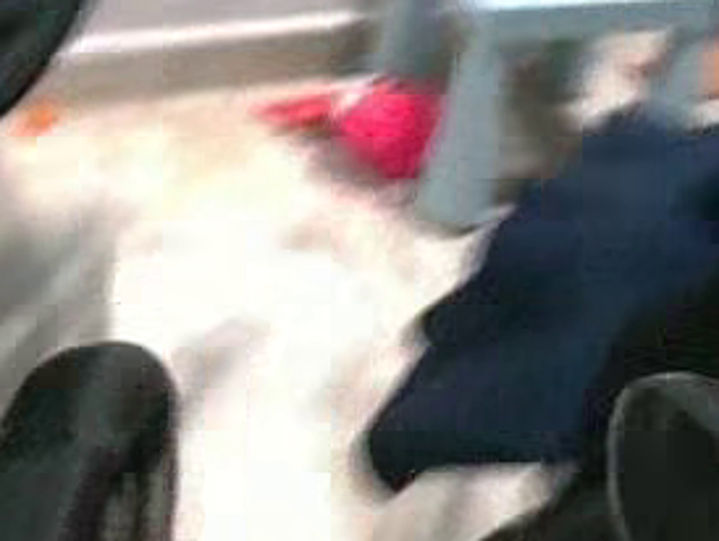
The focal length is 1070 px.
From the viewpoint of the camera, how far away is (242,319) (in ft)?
3.74

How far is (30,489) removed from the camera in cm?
6.9

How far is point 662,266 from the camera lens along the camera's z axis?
320 mm

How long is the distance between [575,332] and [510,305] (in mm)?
26

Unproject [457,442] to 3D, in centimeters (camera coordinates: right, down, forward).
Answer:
(2.9, 5.2, 31.9)

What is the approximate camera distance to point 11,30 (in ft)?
1.03

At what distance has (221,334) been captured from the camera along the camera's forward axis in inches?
44.06

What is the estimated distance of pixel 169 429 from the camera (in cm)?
9.4

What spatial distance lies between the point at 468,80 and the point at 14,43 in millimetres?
895

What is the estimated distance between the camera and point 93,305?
112.4 centimetres

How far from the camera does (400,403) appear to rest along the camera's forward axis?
1.137 ft

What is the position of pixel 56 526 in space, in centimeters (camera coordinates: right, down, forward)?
(-1.9, 1.6, 6.5)

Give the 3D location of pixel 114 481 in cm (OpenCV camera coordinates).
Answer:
(-1.7, 1.4, 7.2)

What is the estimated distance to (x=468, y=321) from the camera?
13.67 inches
